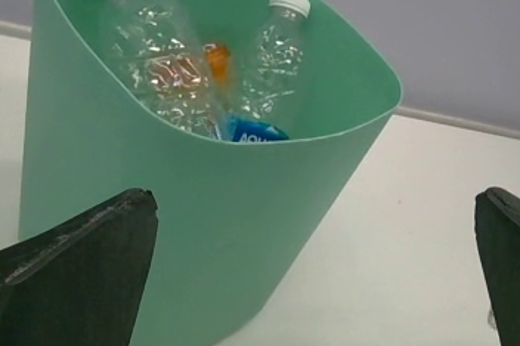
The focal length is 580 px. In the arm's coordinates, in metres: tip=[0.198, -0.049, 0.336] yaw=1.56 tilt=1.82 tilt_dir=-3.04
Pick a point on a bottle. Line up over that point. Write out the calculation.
Bottle: pixel (269, 87)
Spot straight below the gripper: below the picture
Error right in the picture ~ 0.008 m
Error up in the picture ~ 0.269 m
Picture right, in the arm's axes = (cos(yaw), sin(yaw)) = (cos(1.56), sin(1.56)) = (0.011, 1.000)
Picture up, in the arm's axes = (-sin(yaw), cos(yaw)) = (-1.000, 0.011)
Move = error right * picture right + error up * picture up = 0.008 * (0.011, 1.000) + 0.269 * (-1.000, 0.011) = (-0.269, 0.011) m
Target = tip + move = (0.198, -0.049) + (-0.269, 0.011) = (-0.071, -0.038) m
Distance to move = sqrt((-0.269)**2 + 0.011**2) = 0.269 m
Lined up already (within 0.02 m)? 0.269 >= 0.02, so no
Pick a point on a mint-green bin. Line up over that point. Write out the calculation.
Mint-green bin: pixel (243, 206)
Spot straight below the gripper: below the picture
Error right in the picture ~ 0.004 m
Error up in the picture ~ 0.126 m
Picture right, in the arm's axes = (cos(yaw), sin(yaw)) = (cos(1.56), sin(1.56)) = (0.011, 1.000)
Picture up, in the arm's axes = (-sin(yaw), cos(yaw)) = (-1.000, 0.011)
Move = error right * picture right + error up * picture up = 0.004 * (0.011, 1.000) + 0.126 * (-1.000, 0.011) = (-0.126, 0.005) m
Target = tip + move = (0.198, -0.049) + (-0.126, 0.005) = (0.072, -0.044) m
Distance to move = sqrt((-0.126)**2 + 0.005**2) = 0.126 m
Lined up already (within 0.02 m)? 0.126 >= 0.02, so no
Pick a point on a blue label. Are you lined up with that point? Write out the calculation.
Blue label: pixel (247, 130)
Spot straight below the gripper: below the picture
Error right in the picture ~ 0.001 m
Error up in the picture ~ 0.230 m
Picture right, in the arm's axes = (cos(yaw), sin(yaw)) = (cos(1.56), sin(1.56)) = (0.011, 1.000)
Picture up, in the arm's axes = (-sin(yaw), cos(yaw)) = (-1.000, 0.011)
Move = error right * picture right + error up * picture up = 0.001 * (0.011, 1.000) + 0.230 * (-1.000, 0.011) = (-0.230, 0.004) m
Target = tip + move = (0.198, -0.049) + (-0.230, 0.004) = (-0.032, -0.045) m
Distance to move = sqrt((-0.230)**2 + 0.004**2) = 0.230 m
Lined up (within 0.02 m)? 0.230 >= 0.02, so no
